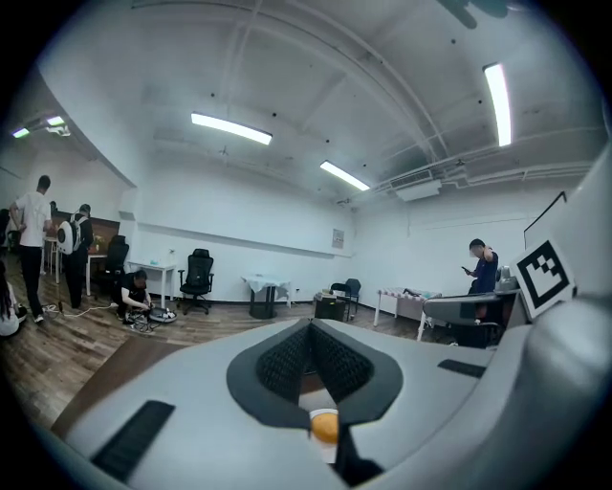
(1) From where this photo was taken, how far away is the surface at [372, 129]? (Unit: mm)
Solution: About 2165mm
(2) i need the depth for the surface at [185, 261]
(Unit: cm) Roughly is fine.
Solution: About 262cm
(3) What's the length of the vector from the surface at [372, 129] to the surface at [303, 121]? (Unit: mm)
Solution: About 1297mm
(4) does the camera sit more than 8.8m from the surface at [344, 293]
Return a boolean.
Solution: False
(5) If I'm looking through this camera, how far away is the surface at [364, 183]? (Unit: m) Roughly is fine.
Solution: About 2.93m
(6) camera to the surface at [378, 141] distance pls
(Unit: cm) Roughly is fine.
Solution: About 240cm
